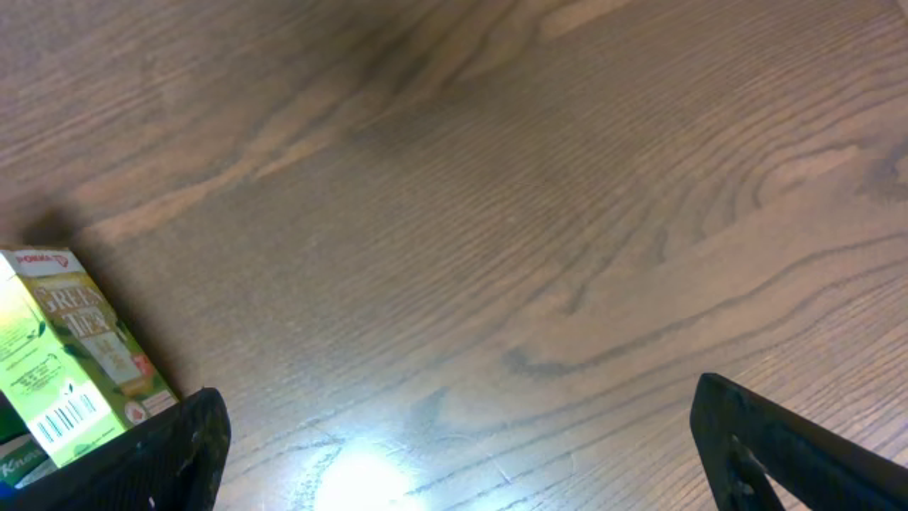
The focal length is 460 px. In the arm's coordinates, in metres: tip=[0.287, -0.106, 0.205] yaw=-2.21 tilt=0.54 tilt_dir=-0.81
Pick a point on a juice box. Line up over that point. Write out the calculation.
Juice box: at (82, 385)
Where the gripper would land: (419, 338)
Error right in the picture ≈ -0.174 m
Error up in the picture ≈ -0.020 m
Picture right, in the arm's axes = (cos(yaw), sin(yaw)) = (cos(-2.21), sin(-2.21)) = (-0.597, -0.803)
Picture up, in the arm's axes = (-sin(yaw), cos(yaw)) = (0.803, -0.597)
Move = error right × picture right + error up × picture up = -0.174 × (-0.597, -0.803) + (-0.020) × (0.803, -0.597) = (0.088, 0.152) m
New position = tip + move = (0.287, -0.106) + (0.088, 0.152) = (0.375, 0.046) m
Distance to move = √(0.088² + 0.152²) = 0.176 m
Lined up already (within 0.02 m)? 0.176 ≥ 0.02, so no
